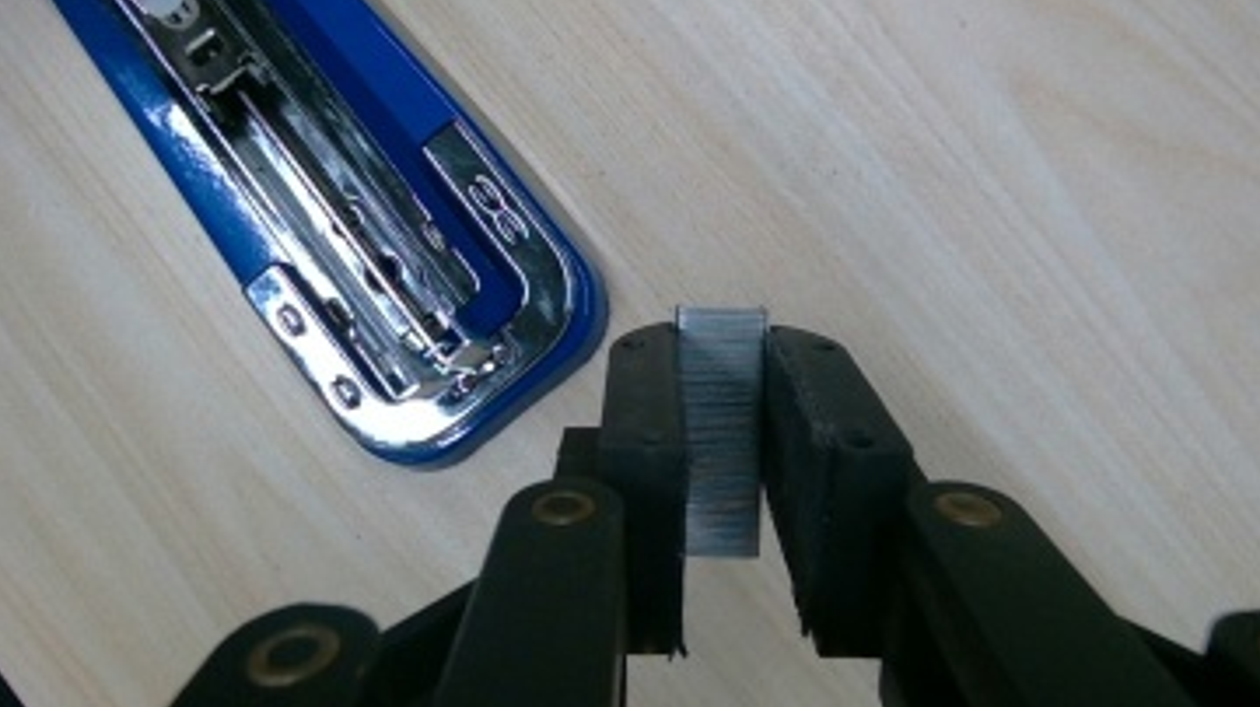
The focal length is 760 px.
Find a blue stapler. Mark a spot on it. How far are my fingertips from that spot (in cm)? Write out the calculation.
Where the fingertips would meet: pixel (717, 386), depth ~ 11.2 cm
Blue stapler: pixel (418, 281), depth ~ 13.5 cm
Ahead = object depth - fingertip depth = 13.5 - 11.2 = 2.3 cm
Right of the fingertips ~ -5.1 cm
Down from the fingertips ~ -1.7 cm
Distance = sqrt(ahead**2 + right**2 + down**2) = sqrt(2.3**2 + (-5.1)**2 + (-1.7)**2) = 5.8 cm
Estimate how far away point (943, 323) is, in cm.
15.5
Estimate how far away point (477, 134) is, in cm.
15.0
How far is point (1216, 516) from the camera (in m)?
0.15
